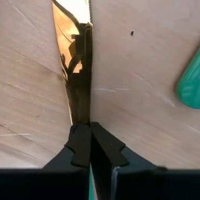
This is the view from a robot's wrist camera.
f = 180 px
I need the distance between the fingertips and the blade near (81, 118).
around 0.4 in
